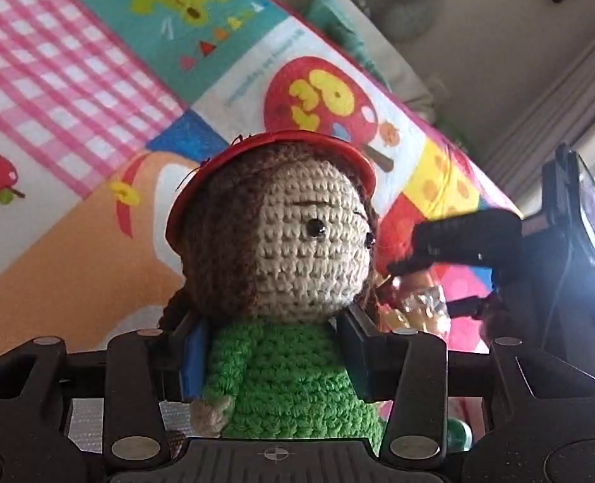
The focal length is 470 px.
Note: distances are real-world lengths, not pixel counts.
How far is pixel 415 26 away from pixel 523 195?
52.6 centimetres

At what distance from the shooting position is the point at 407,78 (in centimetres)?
106.8

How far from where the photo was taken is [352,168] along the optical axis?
0.462 feet

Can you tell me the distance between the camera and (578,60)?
103.0 centimetres

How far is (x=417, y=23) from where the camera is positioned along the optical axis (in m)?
1.111

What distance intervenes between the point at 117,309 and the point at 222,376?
8.0cm

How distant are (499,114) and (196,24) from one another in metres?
1.090

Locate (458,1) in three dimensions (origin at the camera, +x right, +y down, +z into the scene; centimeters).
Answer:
(46.6, -66.5, 115.8)

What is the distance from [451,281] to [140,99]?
0.360 m

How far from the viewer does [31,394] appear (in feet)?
0.229

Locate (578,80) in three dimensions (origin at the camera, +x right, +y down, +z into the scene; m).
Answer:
(0.700, -0.376, 0.966)

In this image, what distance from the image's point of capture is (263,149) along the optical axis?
130mm

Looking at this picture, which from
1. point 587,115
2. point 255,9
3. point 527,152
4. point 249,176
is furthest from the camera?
point 527,152

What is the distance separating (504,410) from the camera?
7.5cm

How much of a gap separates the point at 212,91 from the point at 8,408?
0.352m

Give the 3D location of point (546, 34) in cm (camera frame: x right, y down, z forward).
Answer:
(76.6, -60.4, 118.8)

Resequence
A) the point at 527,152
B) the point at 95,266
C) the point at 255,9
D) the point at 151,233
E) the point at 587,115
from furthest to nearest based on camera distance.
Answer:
the point at 527,152, the point at 587,115, the point at 255,9, the point at 151,233, the point at 95,266

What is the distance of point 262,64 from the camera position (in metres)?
0.405

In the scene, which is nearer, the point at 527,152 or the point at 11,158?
the point at 11,158

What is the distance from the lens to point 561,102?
98.1 cm

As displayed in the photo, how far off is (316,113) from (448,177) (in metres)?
0.177

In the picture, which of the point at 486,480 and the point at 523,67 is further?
the point at 523,67

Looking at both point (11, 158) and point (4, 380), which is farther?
point (11, 158)
